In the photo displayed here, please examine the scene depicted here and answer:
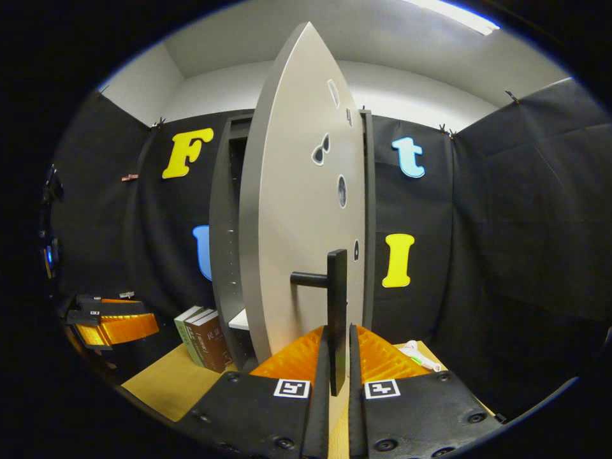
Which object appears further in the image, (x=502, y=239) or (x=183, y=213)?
(x=183, y=213)

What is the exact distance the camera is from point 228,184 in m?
0.477

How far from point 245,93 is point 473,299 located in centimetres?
192.3

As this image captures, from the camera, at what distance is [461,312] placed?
2.507ft

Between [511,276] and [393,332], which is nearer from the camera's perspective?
[511,276]

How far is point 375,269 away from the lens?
909mm

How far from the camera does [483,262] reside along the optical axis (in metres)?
0.679

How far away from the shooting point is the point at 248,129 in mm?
432

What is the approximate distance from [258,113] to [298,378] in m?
0.173

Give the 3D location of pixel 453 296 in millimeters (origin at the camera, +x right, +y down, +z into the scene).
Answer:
(797, 427, 853)

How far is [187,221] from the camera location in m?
0.857

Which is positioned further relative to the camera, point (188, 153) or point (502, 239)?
point (188, 153)

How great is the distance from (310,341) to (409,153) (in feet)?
3.654

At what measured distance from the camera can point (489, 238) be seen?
657mm

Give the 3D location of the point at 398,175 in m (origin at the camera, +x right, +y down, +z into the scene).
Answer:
(0.451, -0.312, 0.915)

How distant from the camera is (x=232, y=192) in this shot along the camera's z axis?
1.617 feet

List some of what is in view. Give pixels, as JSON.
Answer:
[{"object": "white wall", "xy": [415, 83]}]

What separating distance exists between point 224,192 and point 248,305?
42.4cm
